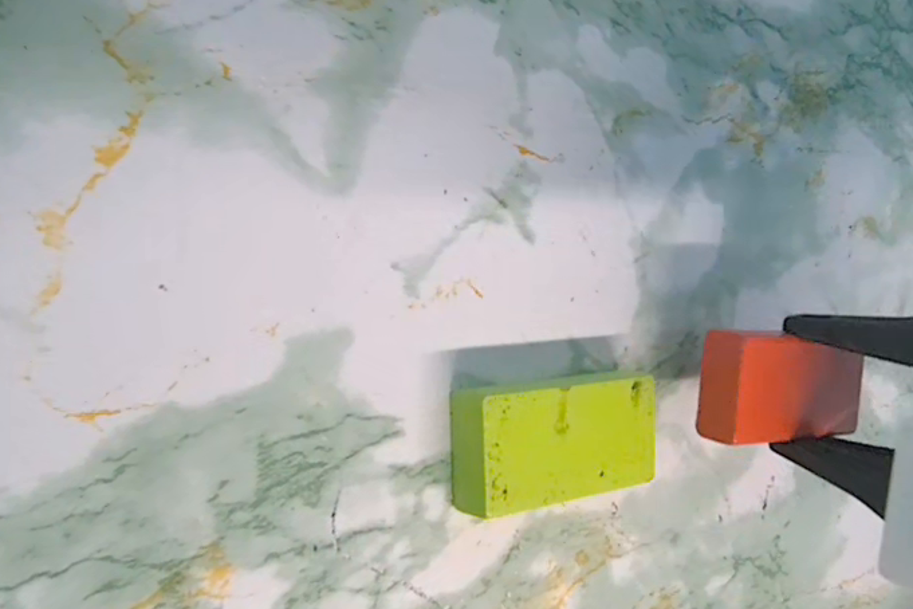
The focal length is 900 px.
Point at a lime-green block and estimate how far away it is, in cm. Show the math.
Pixel: (562, 439)
Opposite edges: (546, 383), (560, 501)
Span in the image = √((560 - 546)² + (501 - 383)²) = 119 px
True span ≈ 3.0 cm
Depth = focal length · true span / span in the image = 900 · 3.0 / 119 = 22.7 cm
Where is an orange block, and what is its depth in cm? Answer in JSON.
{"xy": [776, 384], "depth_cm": 25.7}
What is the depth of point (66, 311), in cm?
17.7
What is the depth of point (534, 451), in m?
0.233
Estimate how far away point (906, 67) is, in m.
0.369
